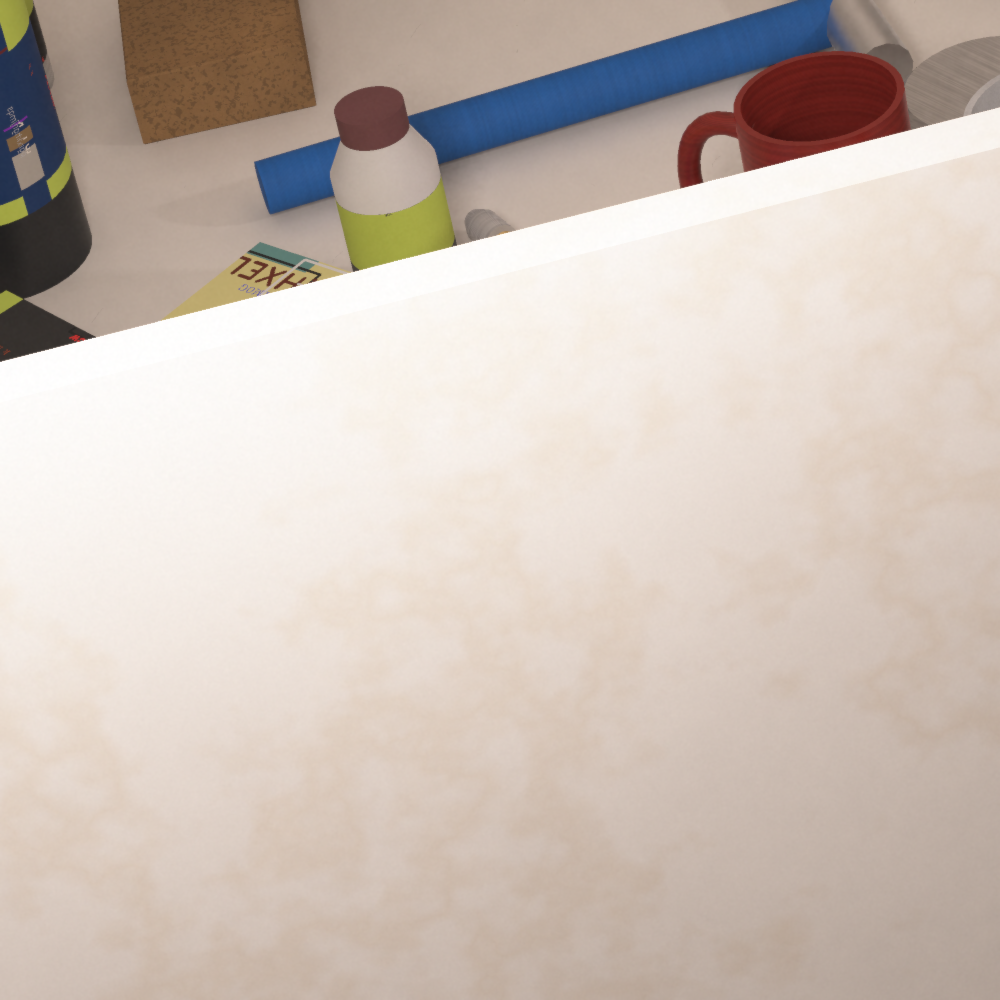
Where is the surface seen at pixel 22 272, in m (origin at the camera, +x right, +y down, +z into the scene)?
(-0.213, -0.101, 1.950)

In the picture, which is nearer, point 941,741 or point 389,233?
point 941,741

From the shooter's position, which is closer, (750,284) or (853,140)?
(750,284)

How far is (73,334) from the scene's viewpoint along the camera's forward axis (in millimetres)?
1881

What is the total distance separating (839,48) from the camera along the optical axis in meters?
1.970

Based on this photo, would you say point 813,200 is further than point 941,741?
No

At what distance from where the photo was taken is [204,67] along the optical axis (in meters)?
2.024

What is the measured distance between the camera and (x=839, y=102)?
180.6 centimetres

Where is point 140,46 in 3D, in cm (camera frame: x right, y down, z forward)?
(-16.8, -21.2, 204.6)

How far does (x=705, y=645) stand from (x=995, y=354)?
0.126 meters

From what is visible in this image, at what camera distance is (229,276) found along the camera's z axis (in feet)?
5.891

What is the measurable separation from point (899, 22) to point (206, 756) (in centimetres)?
80.9

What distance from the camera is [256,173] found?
6.488ft

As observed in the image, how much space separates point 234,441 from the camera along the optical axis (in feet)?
4.076

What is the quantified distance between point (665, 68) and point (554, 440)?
0.739m

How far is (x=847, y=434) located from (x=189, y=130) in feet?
2.680

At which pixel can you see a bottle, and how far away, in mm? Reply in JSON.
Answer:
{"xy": [386, 182], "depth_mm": 1842}

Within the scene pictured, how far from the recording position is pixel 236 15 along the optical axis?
205.3 cm
